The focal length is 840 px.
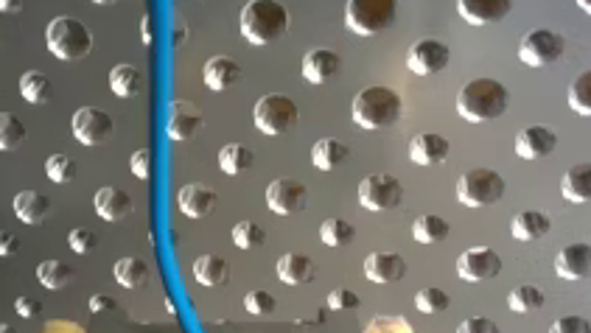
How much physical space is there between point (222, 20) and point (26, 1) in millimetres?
39

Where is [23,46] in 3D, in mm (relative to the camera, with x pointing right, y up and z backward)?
(-55, 25, -170)

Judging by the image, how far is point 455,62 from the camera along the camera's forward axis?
0.165 metres

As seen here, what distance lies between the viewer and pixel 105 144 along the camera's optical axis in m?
0.180

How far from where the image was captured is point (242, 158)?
0.183 metres

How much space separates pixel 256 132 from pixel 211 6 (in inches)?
1.10

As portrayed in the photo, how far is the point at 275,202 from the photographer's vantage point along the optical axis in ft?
0.610

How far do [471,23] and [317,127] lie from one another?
0.035m

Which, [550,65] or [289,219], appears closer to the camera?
[550,65]

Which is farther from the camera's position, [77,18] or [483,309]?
[483,309]

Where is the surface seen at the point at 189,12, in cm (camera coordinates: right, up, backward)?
(-2.1, 3.0, -16.4)

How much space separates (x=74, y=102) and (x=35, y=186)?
25mm

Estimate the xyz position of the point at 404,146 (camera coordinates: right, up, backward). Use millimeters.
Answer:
(22, 4, -175)

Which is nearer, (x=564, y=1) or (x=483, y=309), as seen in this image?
(x=564, y=1)

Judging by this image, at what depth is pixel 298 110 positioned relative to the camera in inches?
6.79

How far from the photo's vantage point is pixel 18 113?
0.177 m

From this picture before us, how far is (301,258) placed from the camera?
0.644 ft

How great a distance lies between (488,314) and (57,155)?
0.340 feet

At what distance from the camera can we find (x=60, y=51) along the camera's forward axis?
0.170m

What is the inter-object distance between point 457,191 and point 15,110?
9.5 centimetres

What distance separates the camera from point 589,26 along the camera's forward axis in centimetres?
16.0
